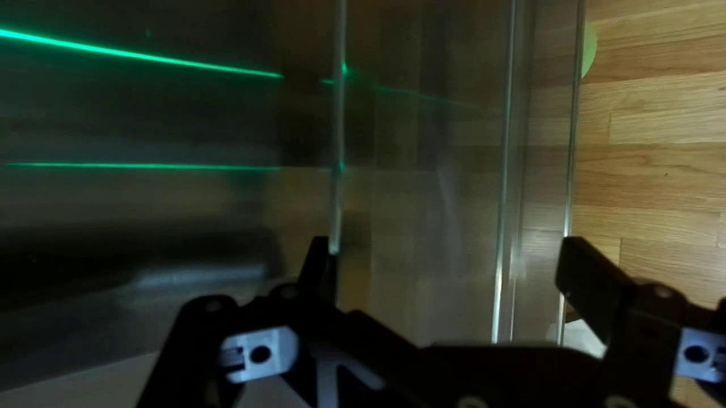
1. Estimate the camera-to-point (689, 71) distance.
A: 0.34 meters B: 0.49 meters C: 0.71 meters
C
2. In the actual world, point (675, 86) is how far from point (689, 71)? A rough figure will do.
0.03 meters
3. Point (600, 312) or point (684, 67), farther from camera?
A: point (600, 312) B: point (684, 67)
B
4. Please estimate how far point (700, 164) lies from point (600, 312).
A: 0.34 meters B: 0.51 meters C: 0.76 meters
C
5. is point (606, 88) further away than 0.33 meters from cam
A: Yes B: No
A
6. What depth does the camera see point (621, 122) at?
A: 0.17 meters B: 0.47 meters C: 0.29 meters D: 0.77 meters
D
